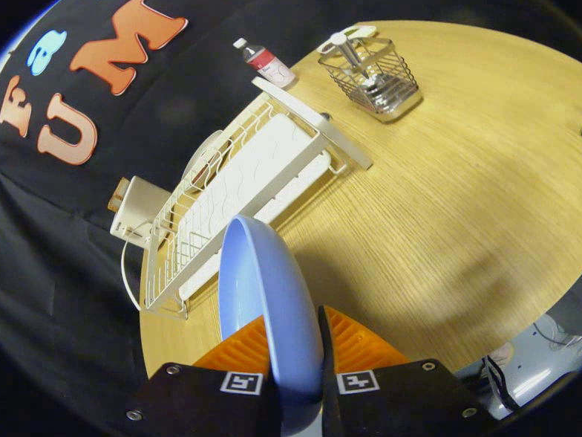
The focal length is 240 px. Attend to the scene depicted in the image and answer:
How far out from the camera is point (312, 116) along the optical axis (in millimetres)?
187

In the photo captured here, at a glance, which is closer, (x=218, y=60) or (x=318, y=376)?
(x=318, y=376)

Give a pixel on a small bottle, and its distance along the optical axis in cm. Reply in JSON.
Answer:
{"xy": [266, 63], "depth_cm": 41.8}

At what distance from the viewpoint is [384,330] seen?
0.160 metres

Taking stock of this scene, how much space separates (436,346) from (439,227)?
0.108 metres

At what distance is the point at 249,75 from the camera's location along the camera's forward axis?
617mm

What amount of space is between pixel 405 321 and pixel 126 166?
0.964 meters

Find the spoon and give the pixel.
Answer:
(352, 56)

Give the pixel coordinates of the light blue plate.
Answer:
(262, 297)

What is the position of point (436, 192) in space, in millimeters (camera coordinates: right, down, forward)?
(128, -26, 186)

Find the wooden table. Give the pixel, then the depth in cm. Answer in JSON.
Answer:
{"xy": [470, 215], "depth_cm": 15.5}

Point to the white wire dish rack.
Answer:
(240,186)

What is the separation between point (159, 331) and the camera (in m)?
0.438

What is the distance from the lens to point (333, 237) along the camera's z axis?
24.1 cm

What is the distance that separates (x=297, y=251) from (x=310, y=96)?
0.377 m

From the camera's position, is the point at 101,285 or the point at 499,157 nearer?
the point at 499,157

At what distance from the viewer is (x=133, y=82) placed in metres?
0.516

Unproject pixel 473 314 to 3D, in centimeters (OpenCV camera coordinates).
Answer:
(12.5, 7.8, 12.0)

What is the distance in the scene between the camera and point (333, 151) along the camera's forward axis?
306 mm

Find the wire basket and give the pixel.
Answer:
[372,78]

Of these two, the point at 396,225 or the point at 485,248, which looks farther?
the point at 396,225

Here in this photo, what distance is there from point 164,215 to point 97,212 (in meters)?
0.713
